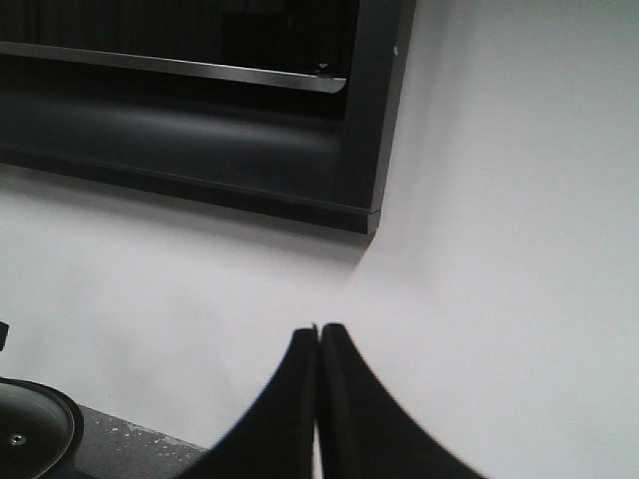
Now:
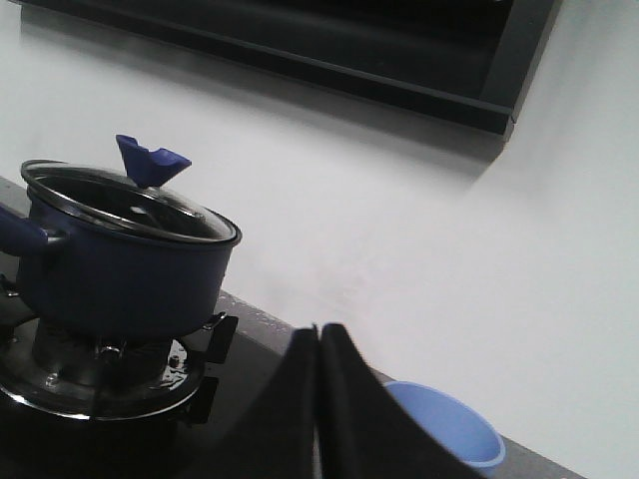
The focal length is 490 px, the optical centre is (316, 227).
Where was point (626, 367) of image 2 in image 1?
[537, 439]
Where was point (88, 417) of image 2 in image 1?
out of view
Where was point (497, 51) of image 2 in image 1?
[342, 149]
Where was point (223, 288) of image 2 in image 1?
[115, 415]
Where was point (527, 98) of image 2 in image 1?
[389, 178]
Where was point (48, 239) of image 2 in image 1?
out of view
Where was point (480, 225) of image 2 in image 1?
[369, 313]
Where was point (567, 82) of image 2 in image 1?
[424, 157]
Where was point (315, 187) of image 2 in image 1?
[191, 293]
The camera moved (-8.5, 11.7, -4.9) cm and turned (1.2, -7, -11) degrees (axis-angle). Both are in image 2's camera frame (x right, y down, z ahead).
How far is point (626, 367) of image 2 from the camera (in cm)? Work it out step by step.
Match in image 1: (537, 439)
Lens distortion: small
Corrected for the turn = (537, 439) rotated by (-1.2, 7, 11) degrees = (566, 512)
Disparity in y = 512 - 367 = 145 px
Pixels from centre = 512 - 227 = 285 px
Depth = (focal length * move down - pixels from centre * move ahead) / disparity = (490 * 11.7 - 285 * (-4.9)) / 145 = (5733 - (-1396.5)) / 145 = 7129.5 / 145 = 49.2 cm
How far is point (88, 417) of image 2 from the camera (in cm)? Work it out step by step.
Match in image 1: out of view, so can't triangulate
Depth: about 34.9 cm
